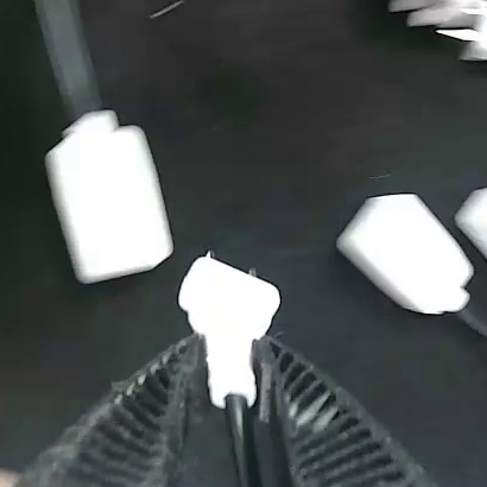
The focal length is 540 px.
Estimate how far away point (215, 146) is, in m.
0.218
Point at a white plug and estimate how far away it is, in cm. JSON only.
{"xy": [394, 240], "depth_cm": 22.4}
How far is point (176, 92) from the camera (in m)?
0.212
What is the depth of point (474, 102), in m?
0.254
